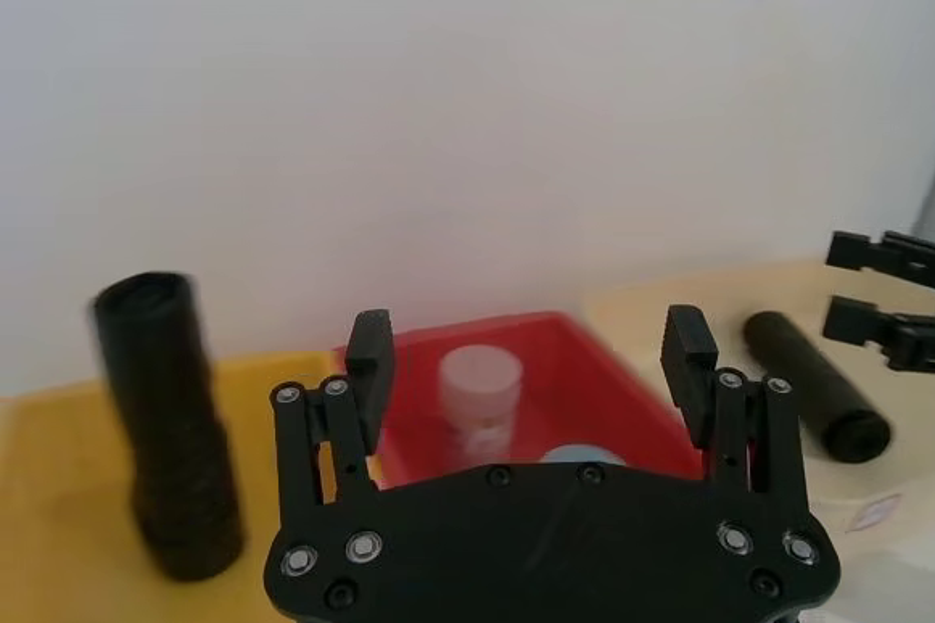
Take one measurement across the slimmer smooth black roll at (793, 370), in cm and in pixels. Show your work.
Physical size ≈ 17.6 cm
Edges: (745, 321), (876, 456)
Size in the image = √((876 - 745)² + (456 - 321)²) = 188 px
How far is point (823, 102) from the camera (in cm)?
61.3
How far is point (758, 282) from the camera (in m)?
0.67
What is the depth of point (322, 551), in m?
0.11
